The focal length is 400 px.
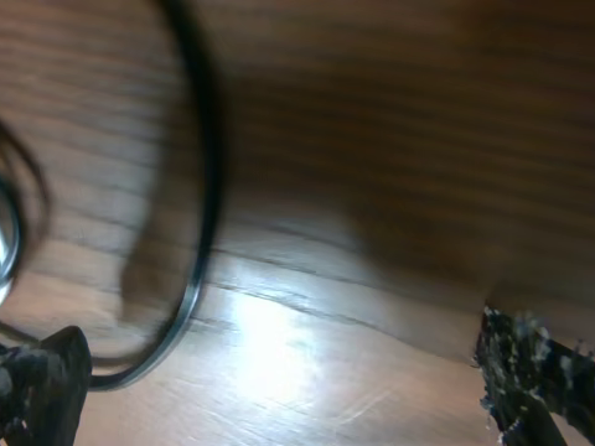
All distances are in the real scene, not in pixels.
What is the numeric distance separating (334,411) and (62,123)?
0.334 feet

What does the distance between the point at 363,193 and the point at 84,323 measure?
0.084m

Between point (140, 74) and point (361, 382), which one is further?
point (361, 382)

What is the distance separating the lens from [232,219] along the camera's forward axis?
0.311 feet

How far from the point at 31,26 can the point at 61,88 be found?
1.4 cm

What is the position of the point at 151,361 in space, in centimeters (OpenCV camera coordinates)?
(-4.1, 3.9, 11.1)

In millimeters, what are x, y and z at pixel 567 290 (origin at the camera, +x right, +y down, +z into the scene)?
(61, 15, 95)

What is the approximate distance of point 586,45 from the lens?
0.257ft

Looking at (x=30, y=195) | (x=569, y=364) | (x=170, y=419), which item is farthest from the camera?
(x=170, y=419)

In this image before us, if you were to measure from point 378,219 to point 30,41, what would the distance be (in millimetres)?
87

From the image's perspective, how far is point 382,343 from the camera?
103 mm

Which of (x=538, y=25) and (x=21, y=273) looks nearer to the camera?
(x=538, y=25)

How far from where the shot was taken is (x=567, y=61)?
0.261 feet

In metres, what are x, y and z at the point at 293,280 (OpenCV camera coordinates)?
(-0.001, 0.014, 0.099)

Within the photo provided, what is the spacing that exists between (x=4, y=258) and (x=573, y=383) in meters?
0.130

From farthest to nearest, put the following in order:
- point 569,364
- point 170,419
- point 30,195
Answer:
point 170,419, point 30,195, point 569,364

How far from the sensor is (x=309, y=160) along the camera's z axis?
0.292ft

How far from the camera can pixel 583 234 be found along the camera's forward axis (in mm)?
90

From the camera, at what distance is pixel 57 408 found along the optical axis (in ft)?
0.269

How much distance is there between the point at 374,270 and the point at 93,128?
0.074m

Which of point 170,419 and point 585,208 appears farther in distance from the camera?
point 170,419

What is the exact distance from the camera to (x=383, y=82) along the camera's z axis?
0.272 feet

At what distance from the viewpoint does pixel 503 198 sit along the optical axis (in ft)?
0.292
